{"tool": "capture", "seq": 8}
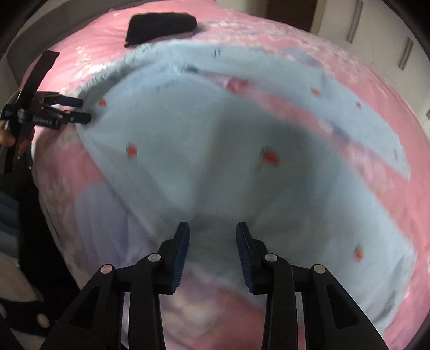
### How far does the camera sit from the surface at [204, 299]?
9.8 cm.

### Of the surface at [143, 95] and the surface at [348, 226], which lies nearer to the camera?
The surface at [348, 226].

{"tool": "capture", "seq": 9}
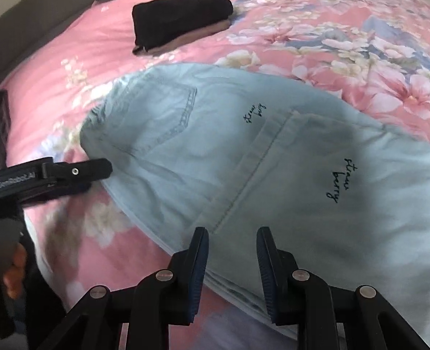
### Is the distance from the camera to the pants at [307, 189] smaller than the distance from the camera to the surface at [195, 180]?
Yes.

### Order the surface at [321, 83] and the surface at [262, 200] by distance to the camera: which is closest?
The surface at [262, 200].

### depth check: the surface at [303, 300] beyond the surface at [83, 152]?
No.

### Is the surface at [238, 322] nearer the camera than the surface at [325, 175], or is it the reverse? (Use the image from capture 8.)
The surface at [238, 322].

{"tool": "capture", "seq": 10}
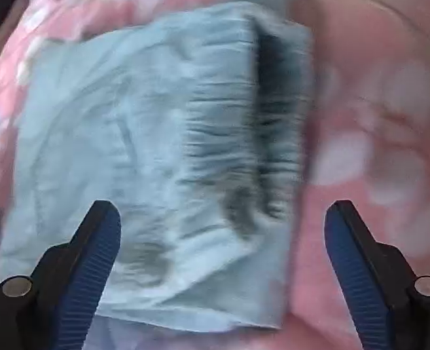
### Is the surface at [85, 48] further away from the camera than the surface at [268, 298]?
Yes.

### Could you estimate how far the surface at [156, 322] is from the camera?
17.9 cm.

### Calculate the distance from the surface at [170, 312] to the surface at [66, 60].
20.8 cm.

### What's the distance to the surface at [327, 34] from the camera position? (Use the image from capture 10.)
18.6 cm.

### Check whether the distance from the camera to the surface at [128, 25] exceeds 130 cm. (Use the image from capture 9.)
No.

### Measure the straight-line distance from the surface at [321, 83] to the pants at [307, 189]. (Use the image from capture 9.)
15.7 cm.

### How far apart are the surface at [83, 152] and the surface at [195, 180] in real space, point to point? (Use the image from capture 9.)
20.2 cm.

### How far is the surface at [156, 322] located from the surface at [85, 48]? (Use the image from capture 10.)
19.8 cm.

